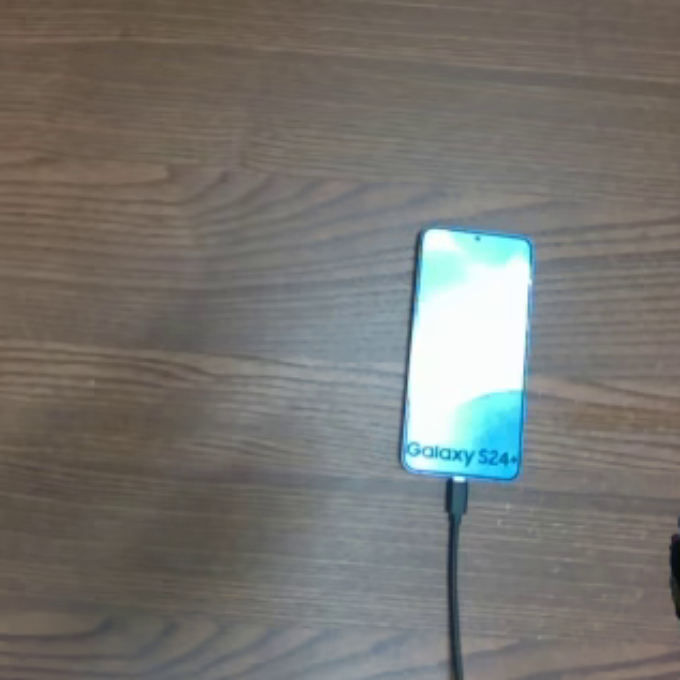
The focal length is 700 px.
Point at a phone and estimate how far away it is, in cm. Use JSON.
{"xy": [475, 269], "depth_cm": 45.3}
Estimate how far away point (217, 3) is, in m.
0.482
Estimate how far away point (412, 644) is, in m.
0.424
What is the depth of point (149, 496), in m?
0.429
